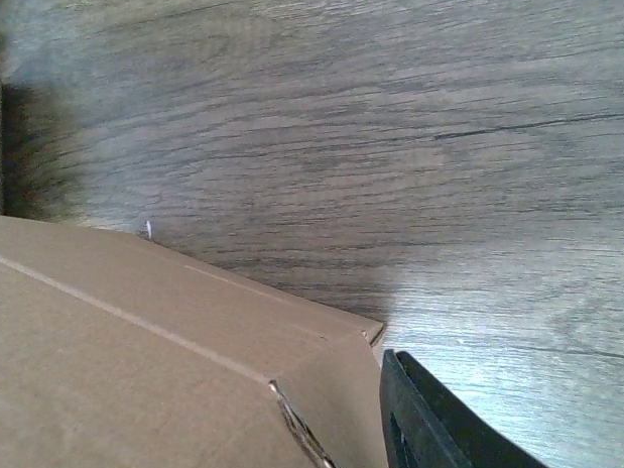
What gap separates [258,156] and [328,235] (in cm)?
6.4

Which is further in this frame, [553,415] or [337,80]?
[337,80]

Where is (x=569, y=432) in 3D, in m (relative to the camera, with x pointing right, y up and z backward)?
(0.116, -0.089, -0.177)

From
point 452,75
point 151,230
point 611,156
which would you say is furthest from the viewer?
point 151,230

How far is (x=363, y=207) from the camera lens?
21.2 cm

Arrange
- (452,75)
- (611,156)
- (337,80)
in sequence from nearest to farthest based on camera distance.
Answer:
1. (611,156)
2. (452,75)
3. (337,80)

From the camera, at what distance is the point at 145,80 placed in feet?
0.872

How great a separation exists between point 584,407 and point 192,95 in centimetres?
27.1

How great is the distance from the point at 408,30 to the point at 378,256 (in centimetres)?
11.9

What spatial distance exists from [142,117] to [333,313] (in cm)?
18.6

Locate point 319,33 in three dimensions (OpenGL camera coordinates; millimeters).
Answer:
(4, 113, -221)

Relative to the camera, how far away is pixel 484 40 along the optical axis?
0.190 metres

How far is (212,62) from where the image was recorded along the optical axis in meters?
0.247

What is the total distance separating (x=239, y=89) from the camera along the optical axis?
0.785 feet

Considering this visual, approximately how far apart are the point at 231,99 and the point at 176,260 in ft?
0.343

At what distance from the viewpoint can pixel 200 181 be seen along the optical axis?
0.249 meters

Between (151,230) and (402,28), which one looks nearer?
(402,28)

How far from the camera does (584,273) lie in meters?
0.176

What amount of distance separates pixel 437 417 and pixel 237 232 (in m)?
0.191

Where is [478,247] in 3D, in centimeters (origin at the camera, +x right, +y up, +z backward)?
(8.1, -0.7, -19.1)

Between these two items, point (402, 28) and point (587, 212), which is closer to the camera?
point (587, 212)

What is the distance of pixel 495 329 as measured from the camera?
18.8cm

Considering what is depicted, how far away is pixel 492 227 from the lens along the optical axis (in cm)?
18.9
